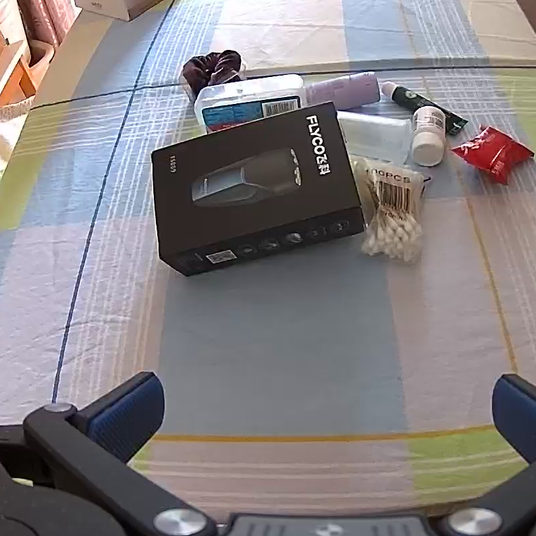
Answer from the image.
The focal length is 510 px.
Shifting the dark scrunchie which way, left or right in the camera view, would widen the horizontal gap between it and the red packet @ <493, 152>?
A) left
B) right
Answer: A)
To shift a zoomed-in viewing window from the red packet @ <493, 152> over to the lilac tube, would the window move right or left?
A) right
B) left
Answer: B)
If an object sitting exactly at the photo's centre swapped places with the white bottle @ <427, 135>, which way would the white bottle @ <427, 135> move, left or right?
A) right
B) left
Answer: B)
If the image's left-right axis were kept as is, which side of the white-and-blue pack would the white bottle @ <427, 135> be on: right or left?
A) right
B) left
Answer: A)
From the camera, which is not to the right of the other, the lilac tube or the dark scrunchie?
A) the lilac tube
B) the dark scrunchie
Answer: B)
